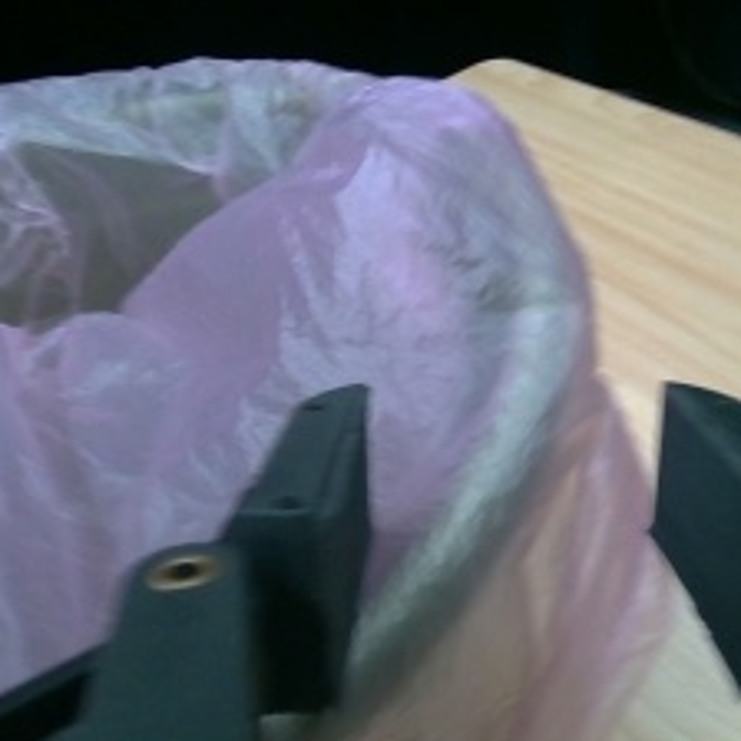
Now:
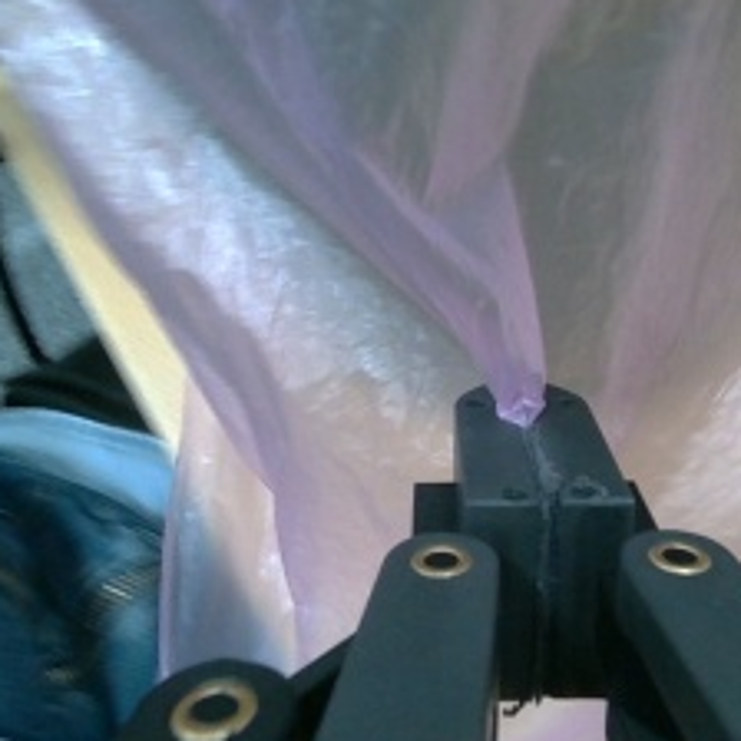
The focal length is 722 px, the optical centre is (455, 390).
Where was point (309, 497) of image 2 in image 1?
out of view
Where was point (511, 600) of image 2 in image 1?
on the gripper
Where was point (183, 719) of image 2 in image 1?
on the gripper
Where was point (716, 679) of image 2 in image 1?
on the gripper
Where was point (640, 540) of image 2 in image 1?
on the gripper
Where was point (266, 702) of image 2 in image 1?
on the gripper
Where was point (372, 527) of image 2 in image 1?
out of view
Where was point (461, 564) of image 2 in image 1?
on the gripper
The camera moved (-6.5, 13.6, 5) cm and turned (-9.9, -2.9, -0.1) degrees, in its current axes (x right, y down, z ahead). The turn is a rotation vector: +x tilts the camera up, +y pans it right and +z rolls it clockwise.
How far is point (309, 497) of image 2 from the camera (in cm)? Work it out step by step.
Match in image 1: out of view, so can't triangulate
Estimated depth: about 19.1 cm
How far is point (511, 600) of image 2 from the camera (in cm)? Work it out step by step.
Match in image 1: it moves with the camera, so can't triangulate
Estimated depth: about 8.0 cm
